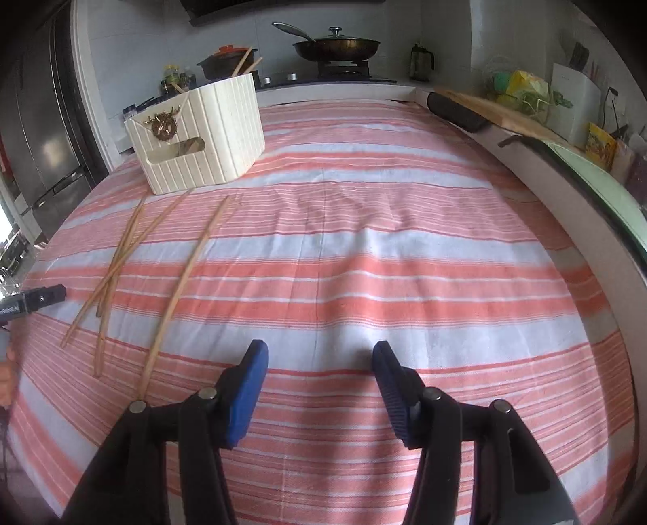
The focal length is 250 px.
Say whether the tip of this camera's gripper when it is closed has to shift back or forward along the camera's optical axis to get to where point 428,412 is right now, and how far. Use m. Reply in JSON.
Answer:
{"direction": "back", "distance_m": 0.065}

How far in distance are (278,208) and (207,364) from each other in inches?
5.93

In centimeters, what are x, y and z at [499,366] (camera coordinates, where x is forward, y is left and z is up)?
(11.1, -10.5, -5.1)

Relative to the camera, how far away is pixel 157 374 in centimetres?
12.5

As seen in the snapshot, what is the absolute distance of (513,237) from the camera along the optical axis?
17.5cm

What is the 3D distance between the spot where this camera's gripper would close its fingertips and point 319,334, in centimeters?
1.1

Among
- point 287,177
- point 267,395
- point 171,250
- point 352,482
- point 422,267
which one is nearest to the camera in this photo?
point 352,482

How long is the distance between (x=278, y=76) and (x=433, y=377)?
4.370 ft

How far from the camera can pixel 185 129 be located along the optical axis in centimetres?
21.4

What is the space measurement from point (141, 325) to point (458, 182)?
336 millimetres

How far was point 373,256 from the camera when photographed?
0.17 m

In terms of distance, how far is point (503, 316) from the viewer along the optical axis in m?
0.13

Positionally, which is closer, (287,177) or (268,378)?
(268,378)

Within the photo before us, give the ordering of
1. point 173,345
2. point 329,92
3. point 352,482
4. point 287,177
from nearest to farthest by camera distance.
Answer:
point 352,482
point 173,345
point 287,177
point 329,92

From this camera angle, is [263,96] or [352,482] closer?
[352,482]

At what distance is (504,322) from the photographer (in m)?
0.13

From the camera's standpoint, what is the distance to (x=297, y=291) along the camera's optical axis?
15.9cm

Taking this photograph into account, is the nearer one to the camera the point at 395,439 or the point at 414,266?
the point at 395,439

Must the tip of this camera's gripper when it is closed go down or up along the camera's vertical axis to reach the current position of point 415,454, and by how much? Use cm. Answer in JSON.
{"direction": "down", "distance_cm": 4.6}

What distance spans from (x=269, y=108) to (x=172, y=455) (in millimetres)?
741

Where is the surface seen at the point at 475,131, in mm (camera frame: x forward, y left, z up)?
(295, -257, 244)

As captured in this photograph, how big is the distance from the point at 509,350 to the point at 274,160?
319 millimetres

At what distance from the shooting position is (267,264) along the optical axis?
0.18 meters

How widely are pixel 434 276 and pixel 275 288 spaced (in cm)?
10.8

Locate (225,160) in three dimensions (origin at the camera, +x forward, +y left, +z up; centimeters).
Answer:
(25.0, 10.9, 13.8)

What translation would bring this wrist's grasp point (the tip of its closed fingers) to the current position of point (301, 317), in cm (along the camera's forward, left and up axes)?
(1.8, 1.1, 1.4)

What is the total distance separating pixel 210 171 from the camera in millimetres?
258
